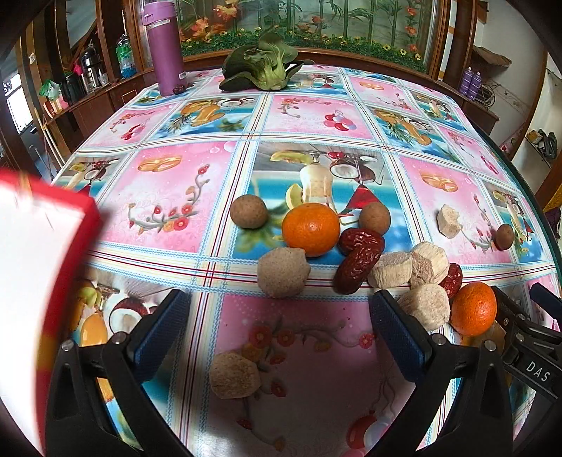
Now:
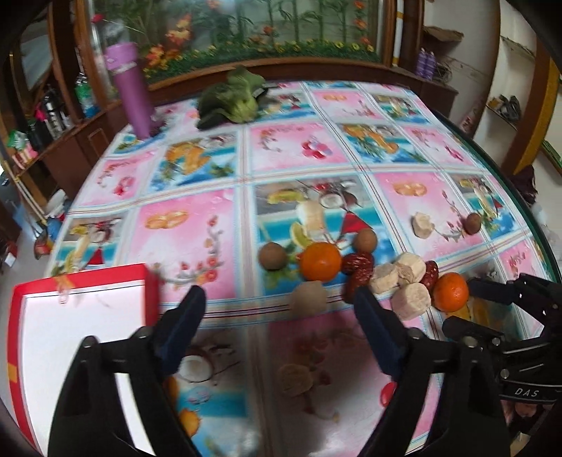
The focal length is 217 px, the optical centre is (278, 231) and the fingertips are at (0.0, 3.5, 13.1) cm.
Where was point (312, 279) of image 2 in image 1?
[293, 244]
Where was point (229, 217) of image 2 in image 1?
[221, 168]
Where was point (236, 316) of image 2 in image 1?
[190, 275]
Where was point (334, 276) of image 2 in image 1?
[325, 252]
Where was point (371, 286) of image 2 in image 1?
[375, 276]
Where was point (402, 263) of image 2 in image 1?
[420, 254]
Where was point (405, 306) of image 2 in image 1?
[415, 312]
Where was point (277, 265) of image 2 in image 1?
[254, 223]
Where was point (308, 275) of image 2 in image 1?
[290, 238]
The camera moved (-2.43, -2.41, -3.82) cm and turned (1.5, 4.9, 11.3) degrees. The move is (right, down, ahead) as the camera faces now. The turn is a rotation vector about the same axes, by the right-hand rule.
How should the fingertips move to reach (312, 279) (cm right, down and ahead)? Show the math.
In image 1: (293, 244)
Lens distortion: small
Corrected for the turn = (293, 244) rotated by (-1.5, -4.9, -11.3) degrees = (277, 248)
Disparity in x = 277 - 312 = -35 px
Pixels from centre = 277 - 278 = -1 px
Depth = (focal length * move right - pixels from centre * move ahead) / disparity = (217 * (-2.43) - (-1) * (-3.82)) / (-35) = (-527.31 - 3.82) / (-35) = -531.13 / (-35) = 15.2 cm
Right of the camera = (x - centre x) * depth / focal length = (312 - 278) * 15.2 / 217 = 2.4 cm
Down from the camera = (y - centre y) * depth / focal length = (279 - 231) * 15.2 / 217 = 3.4 cm
Offset = (right, down, depth) - fingertips = (2.4, 3.4, 15.2) - (0.0, 3.5, 13.1) = (2.4, -0.1, 2.1) cm
Between the fingers? no
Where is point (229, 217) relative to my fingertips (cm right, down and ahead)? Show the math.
In image 1: (221, 168)
Lens distortion: small
Corrected for the turn = (221, 168) rotated by (-1.5, -4.9, -11.3) degrees = (190, 187)
Disparity in x = 190 - 229 = -39 px
Pixels from centre = 190 - 278 = -88 px
Depth = (focal length * move right - pixels from centre * move ahead) / disparity = (217 * (-2.43) - (-88) * (-3.82)) / (-39) = (-527.31 - 336.16) / (-39) = -863.47 / (-39) = 22.1 cm
Right of the camera ~ -5.2 cm
Down from the camera ~ -1.5 cm
Offset = (right, down, depth) - fingertips = (-5.2, -1.5, 22.1) - (0.0, 3.5, 13.1) = (-5.2, -5.0, 9.0) cm
Between the fingers? no
